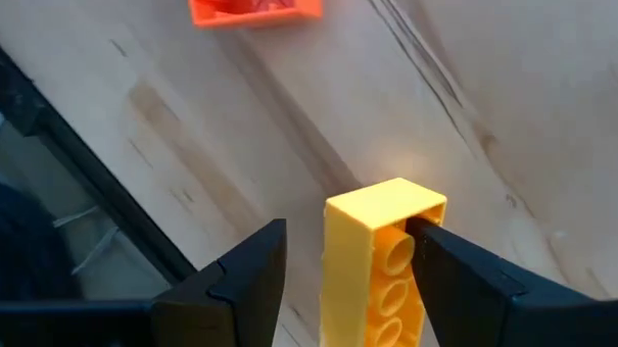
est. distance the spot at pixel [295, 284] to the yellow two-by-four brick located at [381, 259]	2.4 inches
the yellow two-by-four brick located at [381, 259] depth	3.5 inches
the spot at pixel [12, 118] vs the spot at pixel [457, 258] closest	the spot at pixel [457, 258]
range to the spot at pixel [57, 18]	5.1 inches
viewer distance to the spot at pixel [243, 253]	3.1 inches
